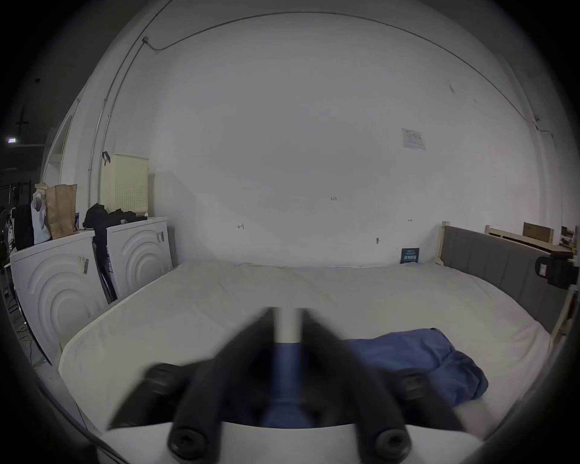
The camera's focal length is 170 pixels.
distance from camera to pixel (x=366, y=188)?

about 109.3 cm

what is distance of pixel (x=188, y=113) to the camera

about 108.0 cm

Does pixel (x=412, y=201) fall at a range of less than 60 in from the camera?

yes

